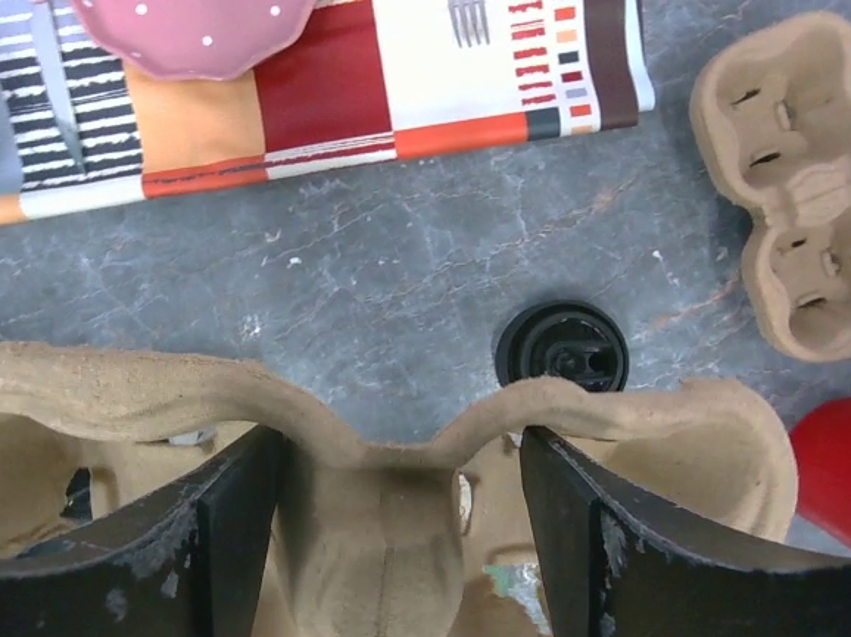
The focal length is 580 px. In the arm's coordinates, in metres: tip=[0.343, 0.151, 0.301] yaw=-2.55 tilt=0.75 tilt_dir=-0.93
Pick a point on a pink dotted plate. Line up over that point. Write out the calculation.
Pink dotted plate: at (174, 37)
Going straight down, the gripper lands at: (402, 434)
Offset right in the image ≈ -0.172 m
Offset up in the image ≈ 0.213 m
Image right, in the arm's axes = (cos(yaw), sin(yaw)) = (cos(-2.55), sin(-2.55)) = (-0.830, -0.558)
Image up, in the arm's axes = (-sin(yaw), cos(yaw)) = (0.558, -0.830)
Move = offset right × image right + offset up × image up = -0.172 × (-0.830, -0.558) + 0.213 × (0.558, -0.830) = (0.262, -0.081) m
New position = tip + move = (0.343, 0.151) + (0.262, -0.081) = (0.605, 0.070) m
Length of the move = √(0.262² + (-0.081)²) = 0.274 m
Lined up to begin with (within 0.02 m)? 0.274 ≥ 0.02, so no
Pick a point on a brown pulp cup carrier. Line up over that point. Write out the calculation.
Brown pulp cup carrier: at (786, 106)
Going straight down, the gripper lands at: (402, 434)
Offset right in the image ≈ 0.250 m
Offset up in the image ≈ 0.160 m
Image right, in the arm's axes = (cos(yaw), sin(yaw)) = (cos(-2.55), sin(-2.55)) = (-0.830, -0.558)
Image up, in the arm's axes = (-sin(yaw), cos(yaw)) = (0.558, -0.830)
Move = offset right × image right + offset up × image up = 0.250 × (-0.830, -0.558) + 0.160 × (0.558, -0.830) = (-0.118, -0.272) m
New position = tip + move = (0.343, 0.151) + (-0.118, -0.272) = (0.225, -0.121) m
Length of the move = √((-0.118)² + (-0.272)²) = 0.296 m
Lined up to begin with (within 0.02 m)? 0.296 ≥ 0.02, so no
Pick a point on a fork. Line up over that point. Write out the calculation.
Fork: at (468, 30)
Going straight down, the gripper lands at: (402, 434)
Offset right in the image ≈ 0.034 m
Offset up in the image ≈ 0.217 m
Image right, in the arm's axes = (cos(yaw), sin(yaw)) = (cos(-2.55), sin(-2.55)) = (-0.830, -0.558)
Image up, in the arm's axes = (-sin(yaw), cos(yaw)) = (0.558, -0.830)
Move = offset right × image right + offset up × image up = 0.034 × (-0.830, -0.558) + 0.217 × (0.558, -0.830) = (0.093, -0.199) m
New position = tip + move = (0.343, 0.151) + (0.093, -0.199) = (0.436, -0.048) m
Length of the move = √(0.093² + (-0.199)²) = 0.220 m
Lined up to begin with (within 0.02 m)? 0.220 ≥ 0.02, so no
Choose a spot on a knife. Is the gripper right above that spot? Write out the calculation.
Knife: at (40, 22)
Going straight down, the gripper lands at: (402, 434)
Offset right in the image ≈ -0.272 m
Offset up in the image ≈ 0.228 m
Image right, in the arm's axes = (cos(yaw), sin(yaw)) = (cos(-2.55), sin(-2.55)) = (-0.830, -0.558)
Image up, in the arm's axes = (-sin(yaw), cos(yaw)) = (0.558, -0.830)
Move = offset right × image right + offset up × image up = -0.272 × (-0.830, -0.558) + 0.228 × (0.558, -0.830) = (0.353, -0.037) m
New position = tip + move = (0.343, 0.151) + (0.353, -0.037) = (0.696, 0.114) m
Length of the move = √(0.353² + (-0.037)²) = 0.355 m
Lined up (within 0.02 m)? 0.355 ≥ 0.02, so no
